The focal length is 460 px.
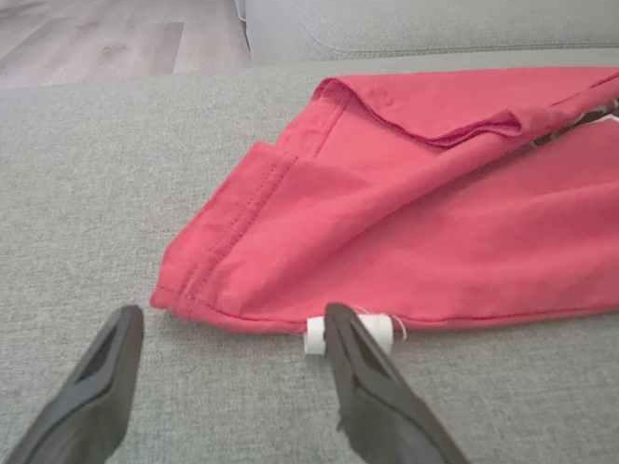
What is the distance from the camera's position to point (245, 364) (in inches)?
5.51

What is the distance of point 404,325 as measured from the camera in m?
0.150

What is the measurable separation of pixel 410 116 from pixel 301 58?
0.426 metres

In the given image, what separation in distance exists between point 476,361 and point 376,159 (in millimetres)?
111

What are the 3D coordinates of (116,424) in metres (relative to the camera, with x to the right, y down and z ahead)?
(-0.035, 0.035, 0.076)

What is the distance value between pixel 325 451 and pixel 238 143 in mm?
172

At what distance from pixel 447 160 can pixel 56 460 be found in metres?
0.178

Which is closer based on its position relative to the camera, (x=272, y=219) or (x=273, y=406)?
(x=273, y=406)

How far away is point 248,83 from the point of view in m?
0.337

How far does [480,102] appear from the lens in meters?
0.266

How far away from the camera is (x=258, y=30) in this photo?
1.060 m

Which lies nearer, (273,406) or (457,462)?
(457,462)

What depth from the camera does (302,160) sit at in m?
0.188

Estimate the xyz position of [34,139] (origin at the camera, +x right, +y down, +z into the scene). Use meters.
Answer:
(-0.165, -0.058, 0.260)

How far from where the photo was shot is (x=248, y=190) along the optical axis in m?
0.174

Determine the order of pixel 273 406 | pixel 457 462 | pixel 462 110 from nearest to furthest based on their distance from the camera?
pixel 457 462, pixel 273 406, pixel 462 110

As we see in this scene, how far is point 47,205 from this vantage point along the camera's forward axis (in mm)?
201

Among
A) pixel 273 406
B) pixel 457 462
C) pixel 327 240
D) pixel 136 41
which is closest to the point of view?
pixel 457 462

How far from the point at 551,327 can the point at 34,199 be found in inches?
8.64

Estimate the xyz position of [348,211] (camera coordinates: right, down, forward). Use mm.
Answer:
(13, -7, 172)

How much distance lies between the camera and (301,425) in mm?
127

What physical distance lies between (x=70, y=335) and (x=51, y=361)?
0.011 m

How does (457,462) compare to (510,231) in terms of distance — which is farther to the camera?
(510,231)
